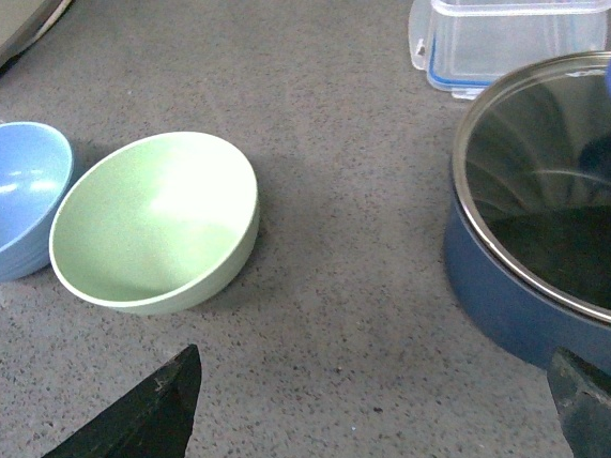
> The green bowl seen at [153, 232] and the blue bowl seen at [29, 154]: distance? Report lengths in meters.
About 0.129 m, straight-line.
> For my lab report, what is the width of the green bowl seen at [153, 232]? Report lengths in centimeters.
Maybe 13.5 cm.
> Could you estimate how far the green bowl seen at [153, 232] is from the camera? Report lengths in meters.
It's about 0.331 m away.
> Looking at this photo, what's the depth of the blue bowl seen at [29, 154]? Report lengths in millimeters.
Roughly 346 mm.
